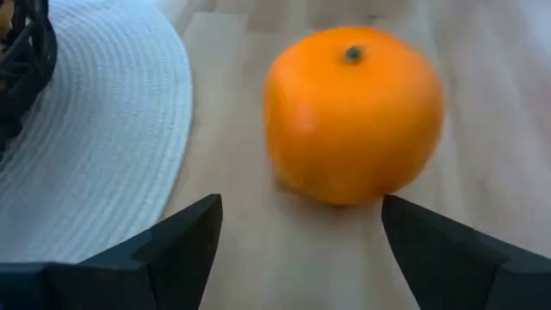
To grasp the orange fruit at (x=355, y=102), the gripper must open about 7 cm.
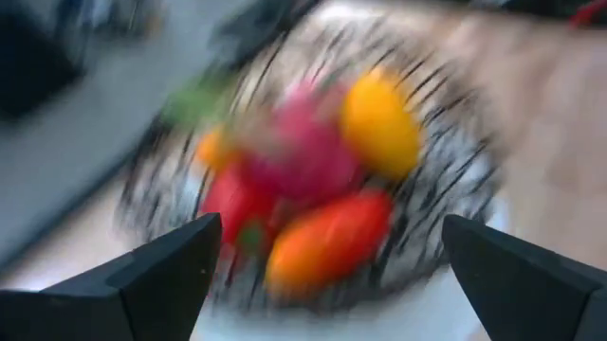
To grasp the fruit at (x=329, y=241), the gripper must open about 6 cm.
